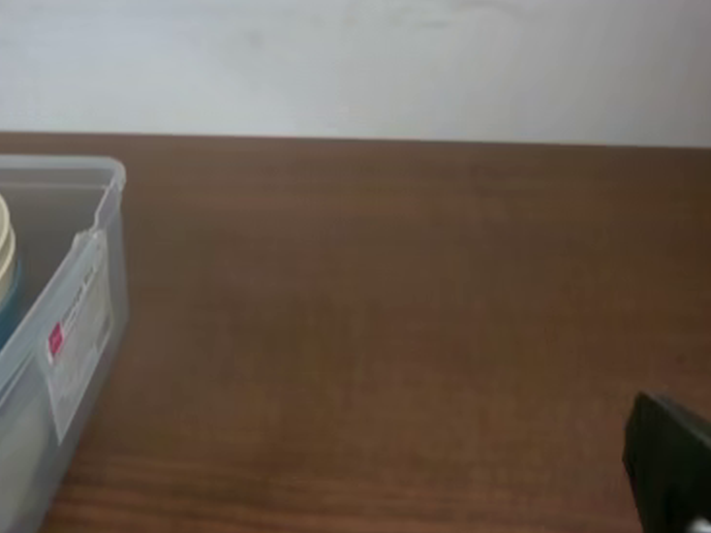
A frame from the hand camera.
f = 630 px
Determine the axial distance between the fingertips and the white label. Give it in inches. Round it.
6
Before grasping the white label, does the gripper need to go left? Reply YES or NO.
YES
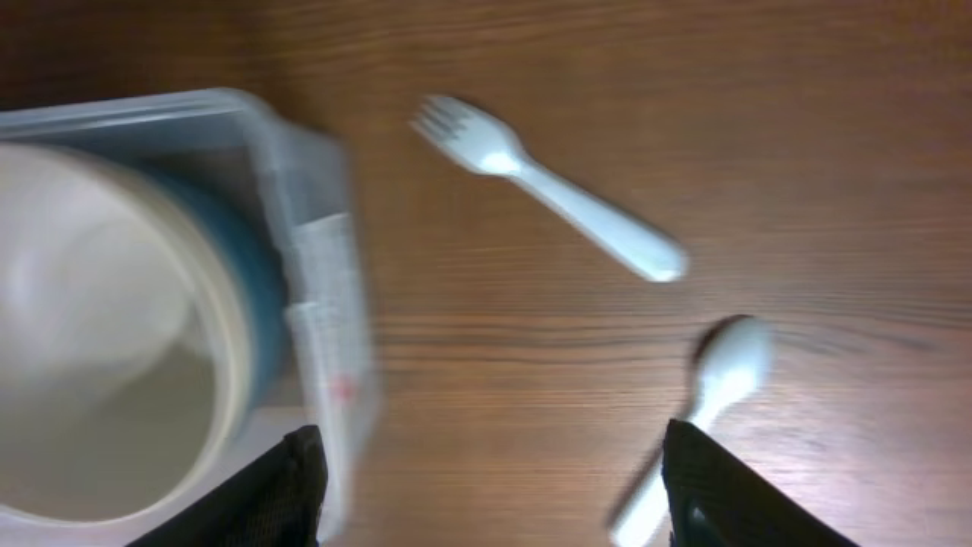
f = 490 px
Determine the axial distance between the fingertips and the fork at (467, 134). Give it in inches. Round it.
7
